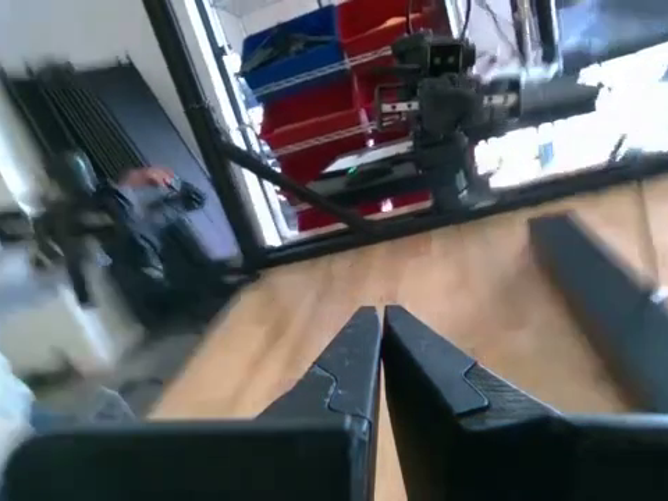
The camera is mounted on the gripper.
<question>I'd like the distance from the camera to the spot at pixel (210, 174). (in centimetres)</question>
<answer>Close to 77.5 cm.</answer>
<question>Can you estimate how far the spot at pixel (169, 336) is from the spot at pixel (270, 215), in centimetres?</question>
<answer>Best guess: 229.6 cm.</answer>
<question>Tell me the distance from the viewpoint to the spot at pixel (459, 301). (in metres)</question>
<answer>The camera is 0.495 m from the spot at pixel (459, 301).</answer>
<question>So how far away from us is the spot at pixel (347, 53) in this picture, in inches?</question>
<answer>Looks like 87.9 in.</answer>
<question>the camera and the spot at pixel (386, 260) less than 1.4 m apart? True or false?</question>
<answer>True</answer>
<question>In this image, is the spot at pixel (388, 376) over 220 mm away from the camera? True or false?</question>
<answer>False</answer>
